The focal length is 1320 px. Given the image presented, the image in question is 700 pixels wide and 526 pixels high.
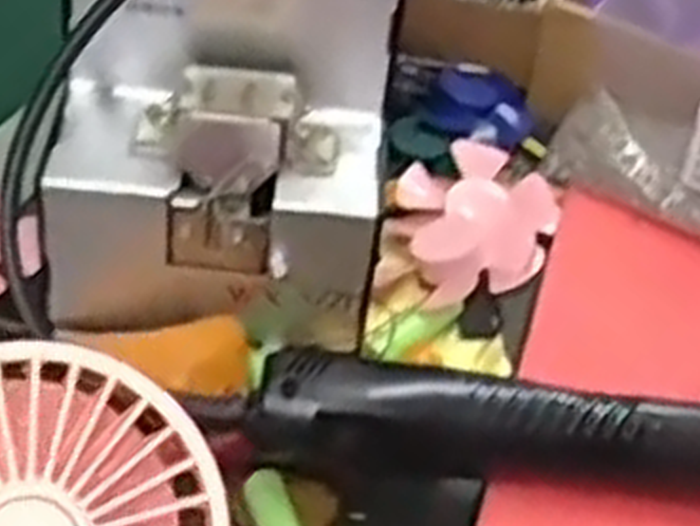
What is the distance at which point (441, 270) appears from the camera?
55.1 centimetres

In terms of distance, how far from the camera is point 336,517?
479 millimetres

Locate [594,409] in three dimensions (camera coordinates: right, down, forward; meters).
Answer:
(0.086, 0.051, 0.463)

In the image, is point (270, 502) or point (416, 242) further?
point (416, 242)

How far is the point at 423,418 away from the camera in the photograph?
0.458 m

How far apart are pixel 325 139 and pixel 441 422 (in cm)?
11.8

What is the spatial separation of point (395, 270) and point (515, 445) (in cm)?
12.8

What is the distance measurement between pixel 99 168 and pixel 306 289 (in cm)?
8.9

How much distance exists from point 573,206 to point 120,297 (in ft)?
0.676

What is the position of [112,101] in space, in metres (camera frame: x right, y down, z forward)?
(-0.091, -0.062, 0.508)

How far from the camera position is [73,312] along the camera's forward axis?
0.516 metres

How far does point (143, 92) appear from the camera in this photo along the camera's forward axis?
506 mm

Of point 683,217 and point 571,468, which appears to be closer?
point 571,468

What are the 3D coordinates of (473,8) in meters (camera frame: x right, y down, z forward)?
(0.061, -0.126, 0.649)

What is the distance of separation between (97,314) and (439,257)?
0.464 ft

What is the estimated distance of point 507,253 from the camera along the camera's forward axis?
1.830 ft

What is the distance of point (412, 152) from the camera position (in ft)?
2.009

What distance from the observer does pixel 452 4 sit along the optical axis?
65.3 centimetres

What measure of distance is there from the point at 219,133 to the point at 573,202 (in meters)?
0.183

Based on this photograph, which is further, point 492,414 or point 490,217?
point 490,217

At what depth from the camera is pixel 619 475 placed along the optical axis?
1.518ft
